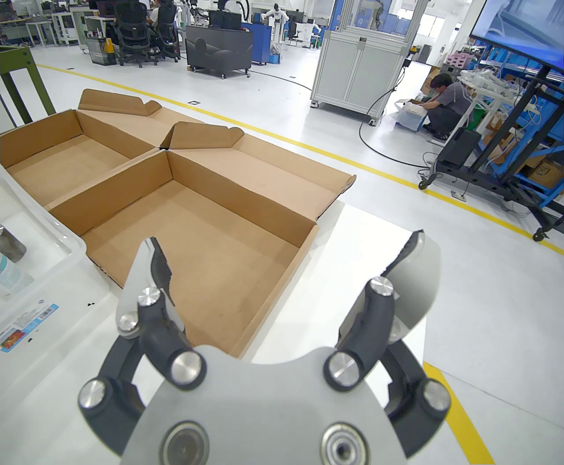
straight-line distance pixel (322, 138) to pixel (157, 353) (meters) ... 2.319
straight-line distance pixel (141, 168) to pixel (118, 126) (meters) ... 0.177
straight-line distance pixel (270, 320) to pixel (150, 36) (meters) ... 5.121
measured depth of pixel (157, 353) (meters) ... 0.065
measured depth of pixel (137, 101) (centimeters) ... 61.3
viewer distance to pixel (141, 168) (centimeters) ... 37.3
